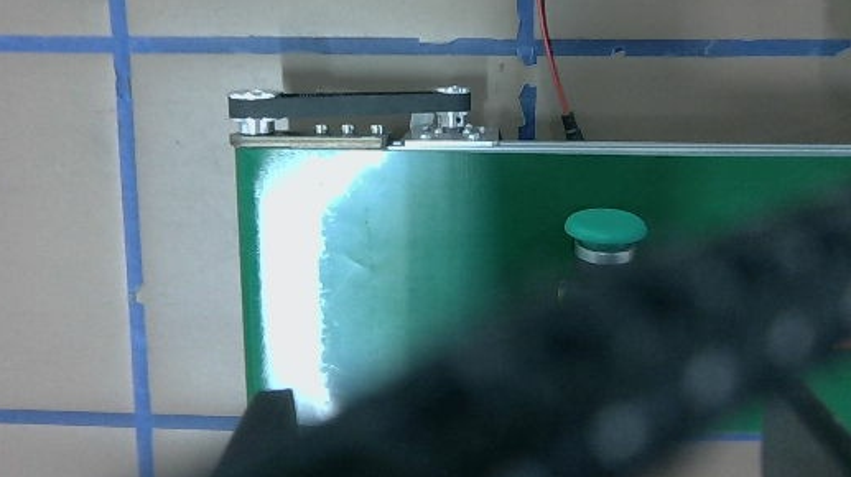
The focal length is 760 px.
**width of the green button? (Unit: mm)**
20 millimetres

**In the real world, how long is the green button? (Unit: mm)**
39 millimetres

